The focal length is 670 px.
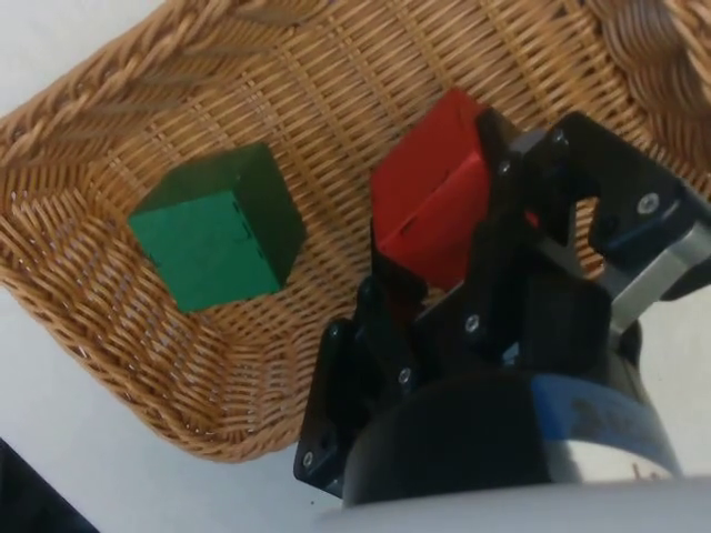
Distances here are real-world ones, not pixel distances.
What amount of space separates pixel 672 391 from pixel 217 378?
247mm

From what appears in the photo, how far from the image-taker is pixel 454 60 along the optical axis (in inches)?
10.78

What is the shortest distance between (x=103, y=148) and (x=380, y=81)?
13.1 cm

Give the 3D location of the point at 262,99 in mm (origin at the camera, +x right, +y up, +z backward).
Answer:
(-41, 78, -294)

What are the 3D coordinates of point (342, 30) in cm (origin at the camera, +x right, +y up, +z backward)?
(-0.6, 10.0, -27.4)

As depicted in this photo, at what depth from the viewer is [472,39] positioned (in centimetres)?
26.9

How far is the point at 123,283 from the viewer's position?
33.8cm

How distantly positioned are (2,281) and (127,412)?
0.161 m

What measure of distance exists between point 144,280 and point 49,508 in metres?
1.494

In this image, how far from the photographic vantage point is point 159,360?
0.343m

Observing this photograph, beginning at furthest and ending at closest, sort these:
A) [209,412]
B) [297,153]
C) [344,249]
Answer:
1. [209,412]
2. [344,249]
3. [297,153]

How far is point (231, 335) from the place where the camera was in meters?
0.370

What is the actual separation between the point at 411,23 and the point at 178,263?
13.5cm

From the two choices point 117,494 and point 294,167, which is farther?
point 117,494

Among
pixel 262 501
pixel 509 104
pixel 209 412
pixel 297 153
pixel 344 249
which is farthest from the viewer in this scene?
pixel 262 501

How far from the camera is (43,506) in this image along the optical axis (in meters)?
1.595

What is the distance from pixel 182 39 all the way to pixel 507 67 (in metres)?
0.126

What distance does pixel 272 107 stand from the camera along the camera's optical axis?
0.966 ft

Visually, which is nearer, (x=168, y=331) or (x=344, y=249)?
(x=344, y=249)

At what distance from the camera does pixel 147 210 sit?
0.889ft

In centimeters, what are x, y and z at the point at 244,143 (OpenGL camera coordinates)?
(-5.1, 6.1, -30.5)

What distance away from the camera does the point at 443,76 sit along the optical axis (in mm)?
277

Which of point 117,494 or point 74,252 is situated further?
point 117,494
